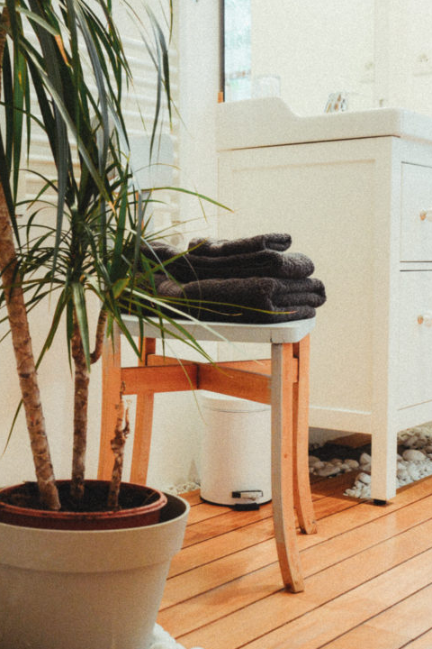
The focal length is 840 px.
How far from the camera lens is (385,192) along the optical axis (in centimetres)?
208

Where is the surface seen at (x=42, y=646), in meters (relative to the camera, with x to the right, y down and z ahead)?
(-0.24, 0.44, 1.15)

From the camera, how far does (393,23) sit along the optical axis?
2845 millimetres

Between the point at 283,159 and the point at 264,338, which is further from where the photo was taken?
the point at 283,159

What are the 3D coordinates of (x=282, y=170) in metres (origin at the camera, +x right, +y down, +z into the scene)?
(0.18, -0.41, 2.27)

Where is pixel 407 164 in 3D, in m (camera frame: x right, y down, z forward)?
(0.48, -0.40, 2.13)

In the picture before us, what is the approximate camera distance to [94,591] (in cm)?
113

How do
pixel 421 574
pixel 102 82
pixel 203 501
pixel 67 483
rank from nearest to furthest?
1. pixel 102 82
2. pixel 67 483
3. pixel 421 574
4. pixel 203 501

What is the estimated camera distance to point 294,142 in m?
2.23

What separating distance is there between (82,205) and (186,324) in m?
0.42

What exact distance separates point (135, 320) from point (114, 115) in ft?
2.18

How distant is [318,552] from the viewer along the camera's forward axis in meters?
1.82

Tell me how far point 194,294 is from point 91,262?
50cm

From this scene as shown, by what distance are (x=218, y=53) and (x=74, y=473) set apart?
153 cm

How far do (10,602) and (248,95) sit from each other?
185 cm

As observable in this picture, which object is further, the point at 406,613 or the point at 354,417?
the point at 354,417

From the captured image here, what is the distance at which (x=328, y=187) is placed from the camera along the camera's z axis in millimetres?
2186

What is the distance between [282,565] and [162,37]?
0.96 meters

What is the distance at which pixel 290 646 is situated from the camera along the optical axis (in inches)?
53.5

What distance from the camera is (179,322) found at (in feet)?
5.31

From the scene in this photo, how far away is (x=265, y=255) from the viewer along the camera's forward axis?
162 centimetres

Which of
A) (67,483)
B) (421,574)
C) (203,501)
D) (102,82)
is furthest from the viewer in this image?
(203,501)

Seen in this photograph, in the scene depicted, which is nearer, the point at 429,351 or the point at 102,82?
the point at 102,82
